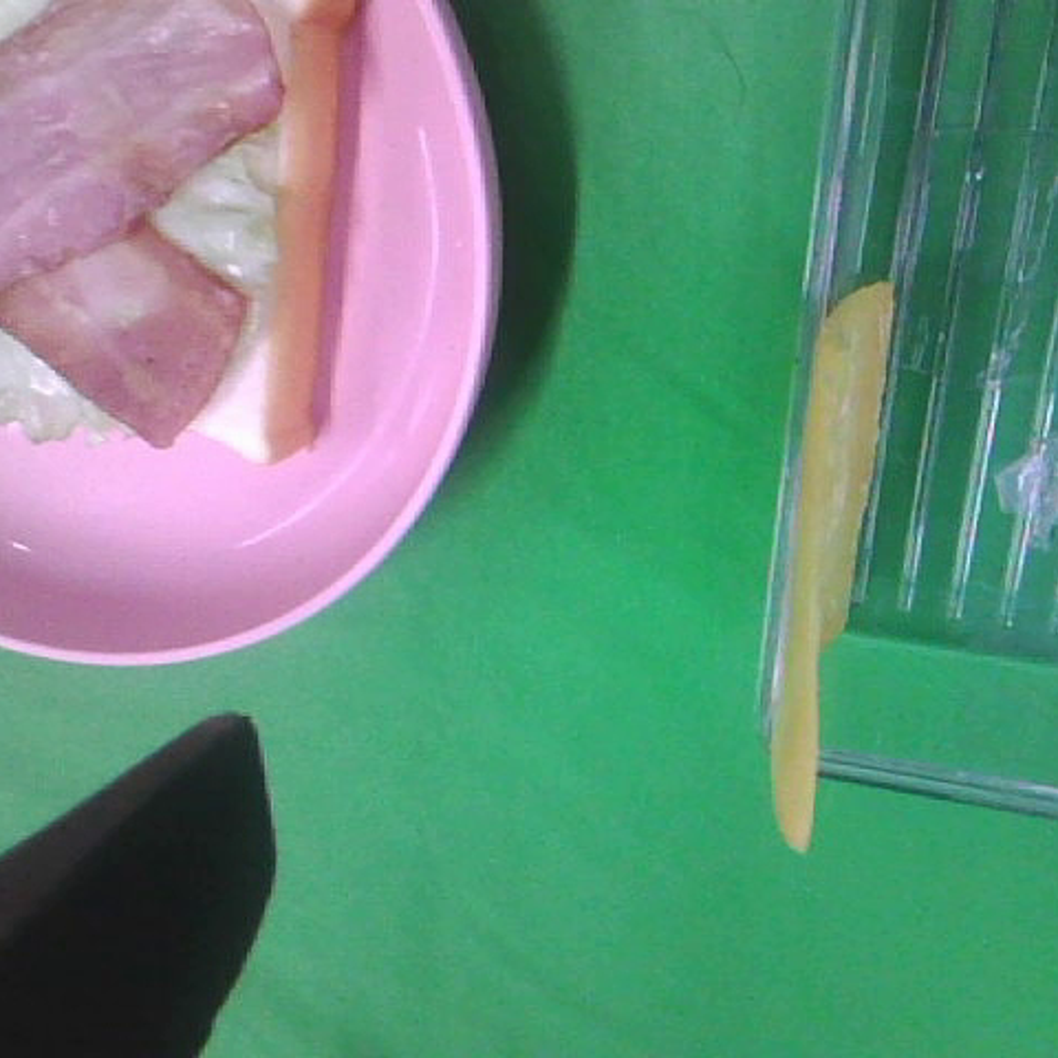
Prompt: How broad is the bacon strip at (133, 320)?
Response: The estimated width of the bacon strip at (133, 320) is 4.0cm.

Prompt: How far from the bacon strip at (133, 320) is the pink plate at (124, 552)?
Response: Going straight from the pink plate at (124, 552) to the bacon strip at (133, 320) covers 6.7cm.

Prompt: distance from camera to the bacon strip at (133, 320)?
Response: Relative to the camera, the bacon strip at (133, 320) sits at a depth of 23.4cm.

